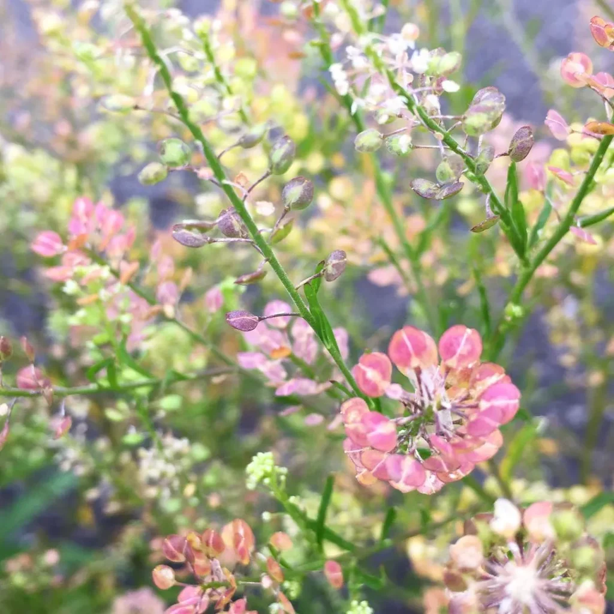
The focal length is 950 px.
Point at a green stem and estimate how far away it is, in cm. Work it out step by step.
Position in the image: (232, 196)
Endpoints: (128, 5), (358, 395)
Apparent size = √((358 - 128)² + (395 - 5)²) = 453 px
Physical size ≈ 3.5 cm
Distance from the camera = focal length × physical size / apparent size = 950 × 3.5 / 453 = 7.3 cm
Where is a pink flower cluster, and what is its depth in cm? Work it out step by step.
Position in the image: (428, 410)
Endpoints: (357, 469), (489, 362)
Apparent size = √((489 - 357)² + (469 - 362)²) = 170 px
Physical size ≈ 1.3 cm
Distance from the camera = focal length × physical size / apparent size = 950 × 1.3 / 170 = 7.3 cm
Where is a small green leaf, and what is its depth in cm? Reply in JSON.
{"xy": [324, 510], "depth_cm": 8.4}
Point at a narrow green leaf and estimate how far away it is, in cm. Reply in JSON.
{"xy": [515, 205], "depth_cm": 7.9}
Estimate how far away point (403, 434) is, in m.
0.073
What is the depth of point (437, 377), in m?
0.072
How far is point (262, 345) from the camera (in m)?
0.091
